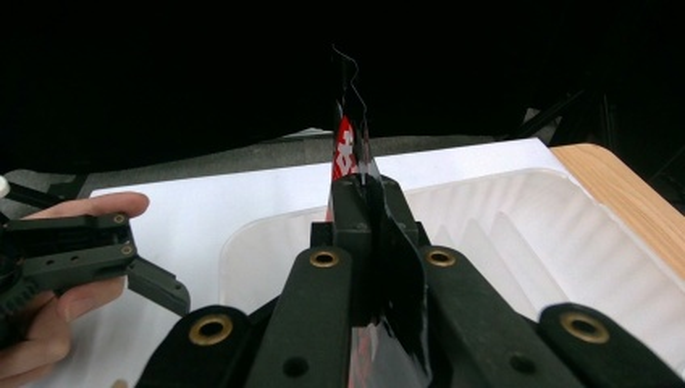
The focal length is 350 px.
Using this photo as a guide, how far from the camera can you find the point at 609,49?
3.331 feet

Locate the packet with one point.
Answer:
[348, 152]

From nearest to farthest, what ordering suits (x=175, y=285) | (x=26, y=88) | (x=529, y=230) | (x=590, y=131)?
(x=175, y=285) → (x=529, y=230) → (x=26, y=88) → (x=590, y=131)

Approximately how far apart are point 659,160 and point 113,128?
172.4 cm

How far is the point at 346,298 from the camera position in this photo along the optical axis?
62mm

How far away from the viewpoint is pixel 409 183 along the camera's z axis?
37.0 centimetres

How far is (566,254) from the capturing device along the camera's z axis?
0.237 m

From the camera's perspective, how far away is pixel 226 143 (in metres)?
1.285

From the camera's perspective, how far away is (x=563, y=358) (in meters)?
0.053

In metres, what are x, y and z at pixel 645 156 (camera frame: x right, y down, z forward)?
(0.927, -0.115, 1.065)

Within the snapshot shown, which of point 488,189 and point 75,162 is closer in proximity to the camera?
point 488,189

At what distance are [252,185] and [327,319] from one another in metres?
0.324

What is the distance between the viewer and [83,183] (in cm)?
135.2

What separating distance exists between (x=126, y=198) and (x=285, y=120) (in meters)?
1.055

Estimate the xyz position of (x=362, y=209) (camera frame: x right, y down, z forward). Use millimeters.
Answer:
(5, 4, 92)

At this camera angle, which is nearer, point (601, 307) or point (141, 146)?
point (601, 307)

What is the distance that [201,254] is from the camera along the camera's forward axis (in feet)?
1.026
